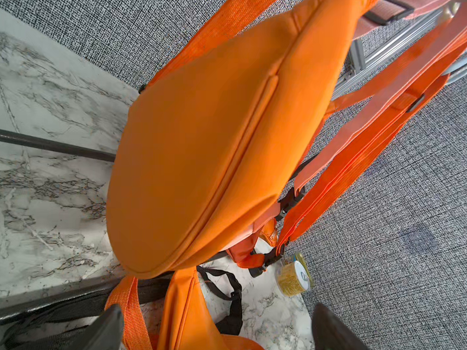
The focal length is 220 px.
Question: Along the approach direction, how far must the gripper still advance to reach the strap at (134, 328) (centimetres)?
Answer: about 9.2 centimetres

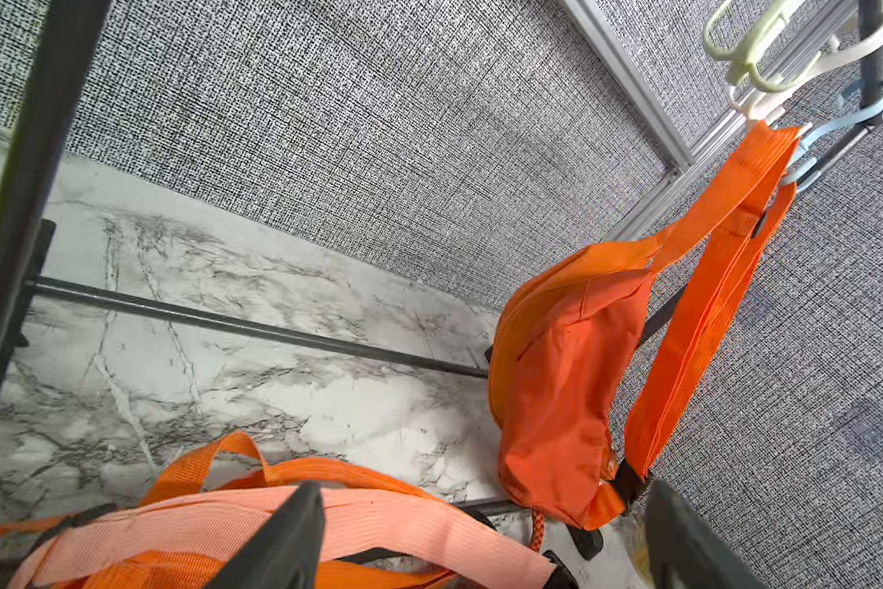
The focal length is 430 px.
Question: Along the approach direction, how far must the gripper still advance to reach the pink strap at (381, 523) (centimetres)?
Answer: about 13.6 centimetres

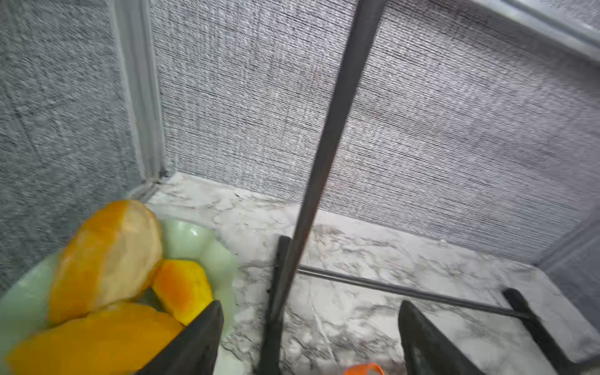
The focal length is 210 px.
Question: Along the approach direction, how far must the gripper still advance to reach the pale green plate at (194, 240) (centimetres)?
Answer: about 19.8 centimetres

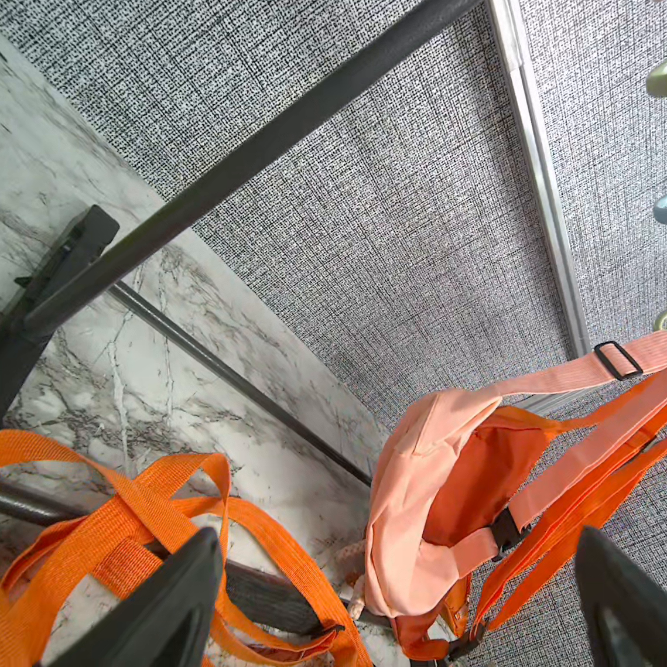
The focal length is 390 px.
Question: Along the approach direction, how far must the gripper still advance to reach the straps at (158, 493) (centimetres)?
Answer: about 11.9 centimetres

